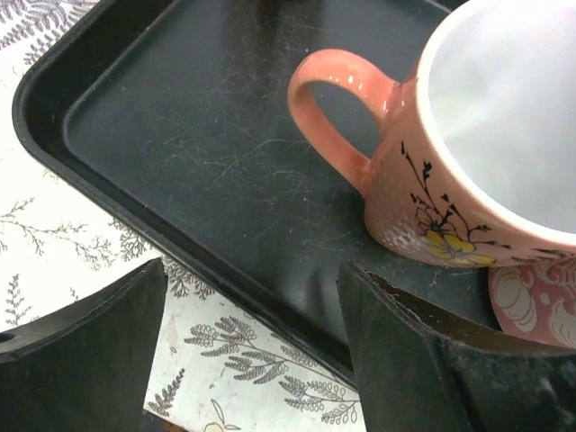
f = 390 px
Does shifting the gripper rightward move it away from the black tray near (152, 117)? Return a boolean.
True
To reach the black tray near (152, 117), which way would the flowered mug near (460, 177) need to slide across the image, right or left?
left
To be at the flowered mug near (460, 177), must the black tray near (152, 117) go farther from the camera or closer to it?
closer
